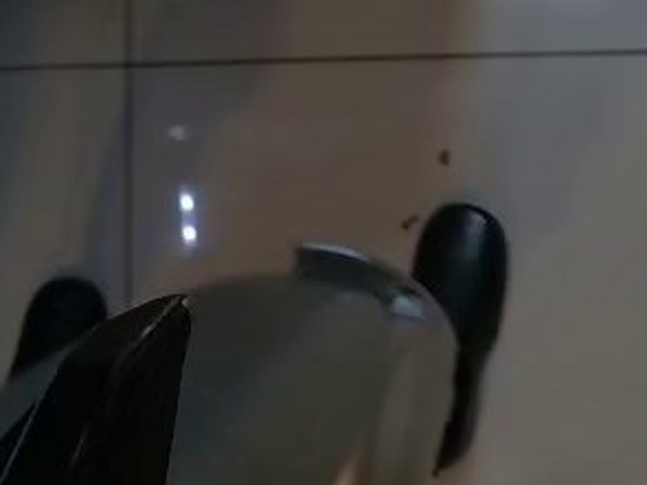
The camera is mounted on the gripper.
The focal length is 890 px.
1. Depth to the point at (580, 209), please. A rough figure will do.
64 cm
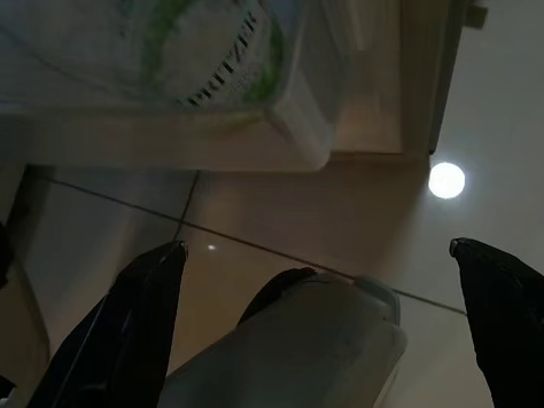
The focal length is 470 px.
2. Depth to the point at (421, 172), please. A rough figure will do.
55 cm
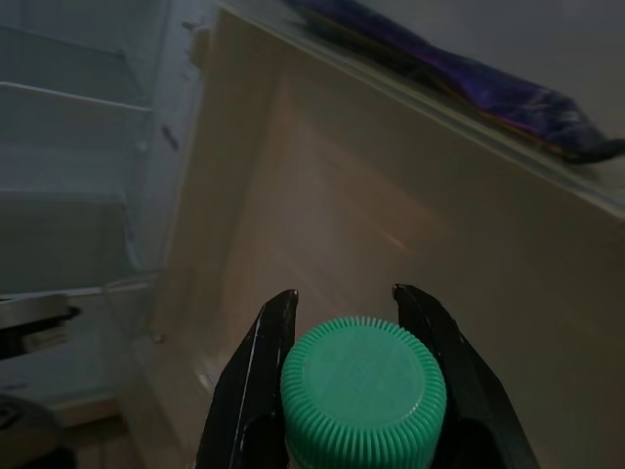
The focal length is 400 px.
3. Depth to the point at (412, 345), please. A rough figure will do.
7 cm
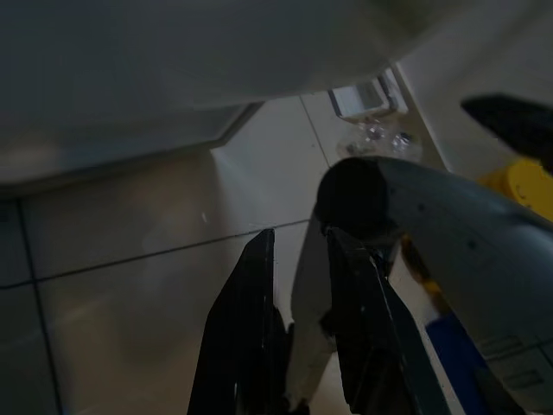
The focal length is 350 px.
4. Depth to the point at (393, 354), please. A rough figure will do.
7 cm
